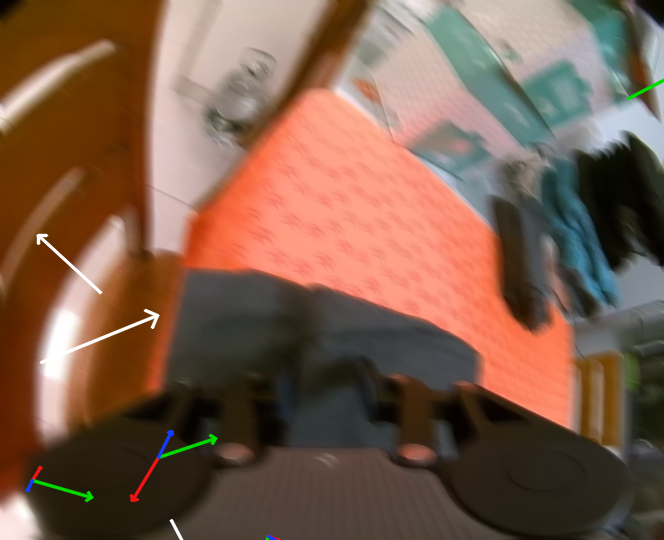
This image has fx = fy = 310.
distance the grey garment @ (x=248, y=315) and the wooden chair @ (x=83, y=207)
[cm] 23.4cm
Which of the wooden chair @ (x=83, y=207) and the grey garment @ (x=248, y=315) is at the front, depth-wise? the grey garment
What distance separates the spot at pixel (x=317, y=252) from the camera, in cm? 21.1cm
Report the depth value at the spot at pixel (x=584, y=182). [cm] 45.0cm
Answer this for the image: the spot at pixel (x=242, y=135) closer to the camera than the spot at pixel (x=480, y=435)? nope
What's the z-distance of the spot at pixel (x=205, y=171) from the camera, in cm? 101.7cm
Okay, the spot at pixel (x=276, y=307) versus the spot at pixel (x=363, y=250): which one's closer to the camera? the spot at pixel (x=276, y=307)
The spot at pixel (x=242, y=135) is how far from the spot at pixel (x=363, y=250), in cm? 106.4cm
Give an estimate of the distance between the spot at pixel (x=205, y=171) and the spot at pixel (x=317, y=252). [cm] 100.3cm
